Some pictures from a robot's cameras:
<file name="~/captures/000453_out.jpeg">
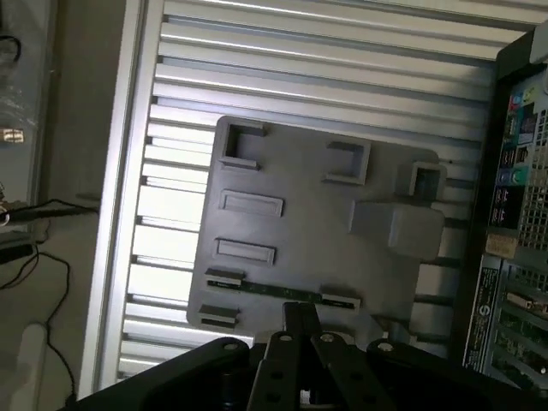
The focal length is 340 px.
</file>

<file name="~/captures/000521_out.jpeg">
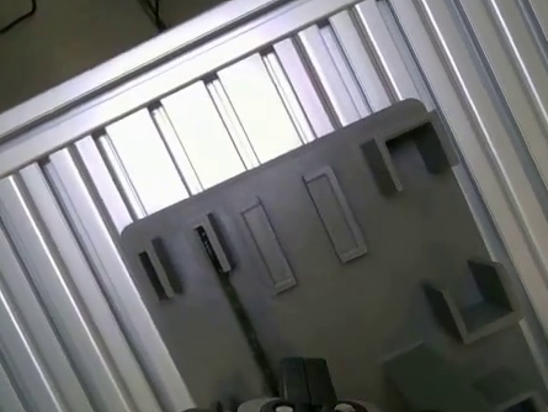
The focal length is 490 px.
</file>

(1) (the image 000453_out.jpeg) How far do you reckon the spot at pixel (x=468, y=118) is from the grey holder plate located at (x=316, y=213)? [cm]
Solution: approx. 17.6 centimetres
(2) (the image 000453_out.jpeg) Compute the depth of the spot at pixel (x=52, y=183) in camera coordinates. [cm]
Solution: approx. 115.6 centimetres
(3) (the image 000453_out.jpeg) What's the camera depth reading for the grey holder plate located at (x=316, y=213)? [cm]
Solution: approx. 32.4 centimetres
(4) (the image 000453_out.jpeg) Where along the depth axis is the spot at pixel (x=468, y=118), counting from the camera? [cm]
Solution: approx. 32.7 centimetres
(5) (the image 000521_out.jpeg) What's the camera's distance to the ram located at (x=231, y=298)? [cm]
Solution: approx. 30.1 centimetres
